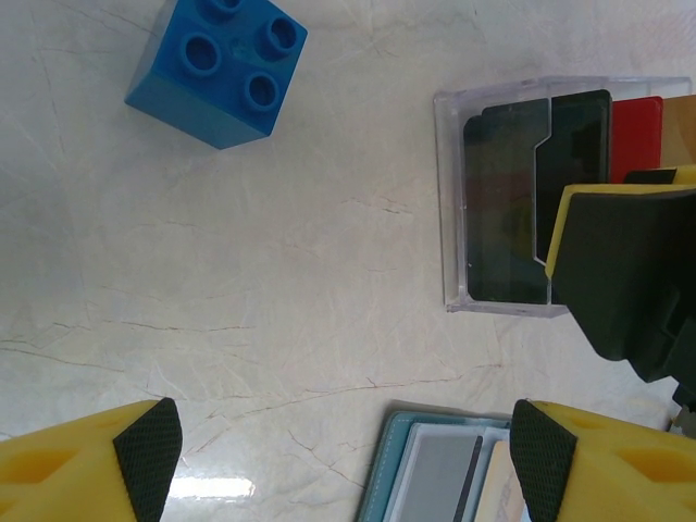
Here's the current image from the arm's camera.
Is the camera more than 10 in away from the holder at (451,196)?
no
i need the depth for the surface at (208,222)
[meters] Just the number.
0.144
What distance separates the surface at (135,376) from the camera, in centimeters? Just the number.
13.6
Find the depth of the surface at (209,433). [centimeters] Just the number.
15.2
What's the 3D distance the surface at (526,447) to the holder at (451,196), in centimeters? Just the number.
14.6
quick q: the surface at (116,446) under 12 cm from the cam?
yes
